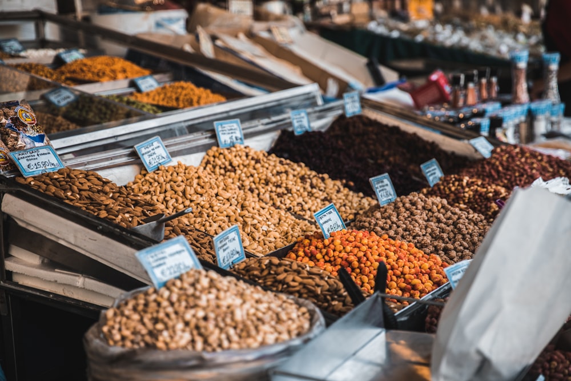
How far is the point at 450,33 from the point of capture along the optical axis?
6980mm

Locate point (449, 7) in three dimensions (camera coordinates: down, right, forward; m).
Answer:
(-2.76, 2.47, 8.91)

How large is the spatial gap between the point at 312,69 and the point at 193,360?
4091mm

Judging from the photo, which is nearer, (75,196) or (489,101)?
(75,196)

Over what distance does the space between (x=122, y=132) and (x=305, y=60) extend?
2867 mm

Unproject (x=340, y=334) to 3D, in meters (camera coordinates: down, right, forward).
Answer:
(0.35, 0.13, 1.43)

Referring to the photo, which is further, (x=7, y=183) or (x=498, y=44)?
(x=498, y=44)

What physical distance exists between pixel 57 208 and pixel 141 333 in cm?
75

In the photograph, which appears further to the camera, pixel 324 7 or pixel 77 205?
pixel 324 7

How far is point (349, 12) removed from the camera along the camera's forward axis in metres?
8.13

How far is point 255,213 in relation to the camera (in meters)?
2.46

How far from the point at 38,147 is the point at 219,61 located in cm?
185

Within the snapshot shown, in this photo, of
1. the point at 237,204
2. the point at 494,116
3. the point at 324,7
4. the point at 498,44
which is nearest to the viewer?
the point at 237,204

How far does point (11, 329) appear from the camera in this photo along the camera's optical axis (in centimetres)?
215

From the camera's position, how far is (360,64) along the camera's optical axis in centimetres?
565

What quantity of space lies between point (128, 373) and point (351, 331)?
0.54 metres

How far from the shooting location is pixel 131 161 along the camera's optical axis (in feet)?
8.36

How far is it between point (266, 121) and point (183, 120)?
21.7 inches

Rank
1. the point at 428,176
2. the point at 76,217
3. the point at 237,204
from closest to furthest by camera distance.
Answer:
the point at 76,217
the point at 237,204
the point at 428,176

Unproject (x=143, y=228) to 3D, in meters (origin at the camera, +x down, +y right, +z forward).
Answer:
(0.12, -0.45, 1.89)

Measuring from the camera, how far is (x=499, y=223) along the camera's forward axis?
131cm

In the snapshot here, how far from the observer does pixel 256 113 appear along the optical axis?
10.6 ft

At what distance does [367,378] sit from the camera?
1441 millimetres
